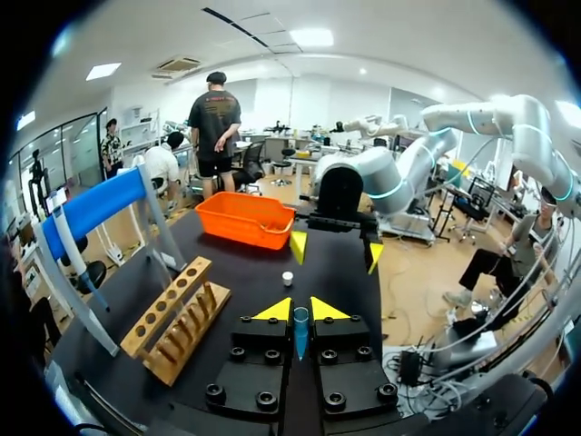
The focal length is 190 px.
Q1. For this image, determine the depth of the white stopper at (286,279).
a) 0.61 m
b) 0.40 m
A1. b) 0.40 m

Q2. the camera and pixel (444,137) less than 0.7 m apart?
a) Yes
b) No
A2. a) Yes

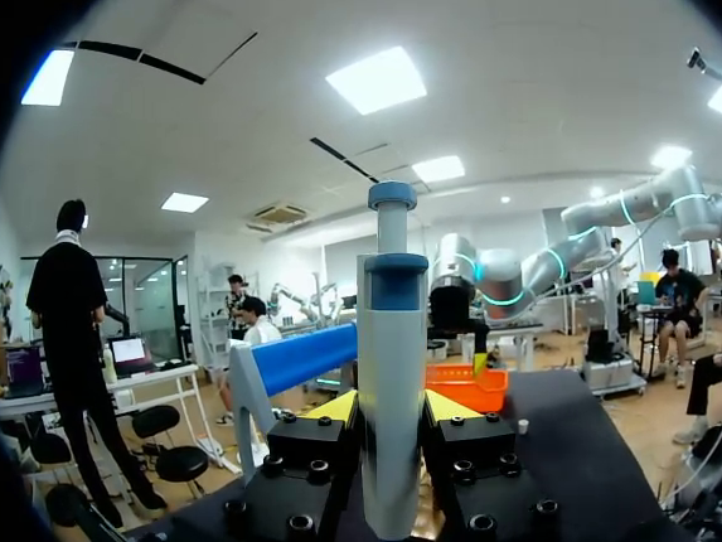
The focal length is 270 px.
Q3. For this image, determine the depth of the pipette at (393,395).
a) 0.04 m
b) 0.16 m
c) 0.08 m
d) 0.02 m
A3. c) 0.08 m

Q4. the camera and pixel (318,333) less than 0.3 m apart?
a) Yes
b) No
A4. b) No

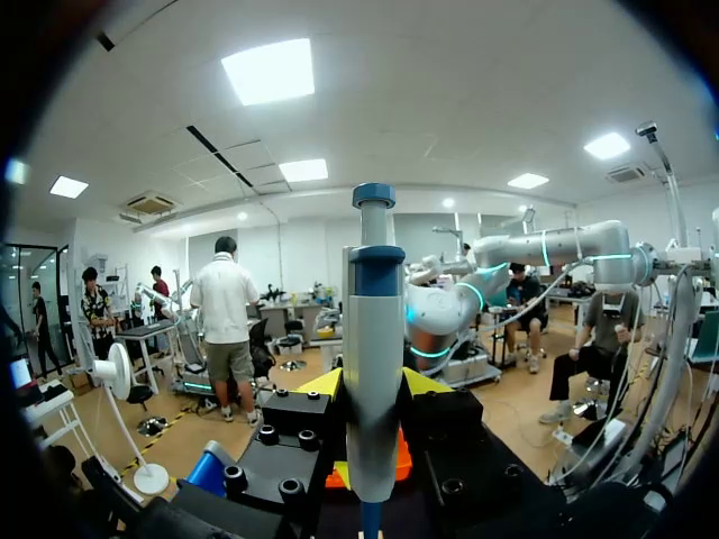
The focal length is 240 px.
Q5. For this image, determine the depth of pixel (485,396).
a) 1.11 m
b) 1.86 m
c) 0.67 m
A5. b) 1.86 m

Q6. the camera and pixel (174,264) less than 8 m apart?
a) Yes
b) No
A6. a) Yes

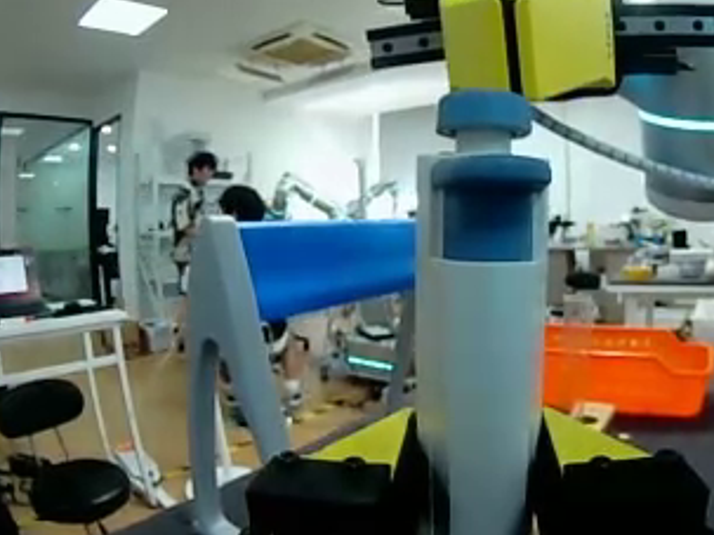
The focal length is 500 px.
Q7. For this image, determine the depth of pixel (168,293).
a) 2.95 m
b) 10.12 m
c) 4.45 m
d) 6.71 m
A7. c) 4.45 m

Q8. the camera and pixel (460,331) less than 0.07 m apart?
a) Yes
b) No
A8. b) No

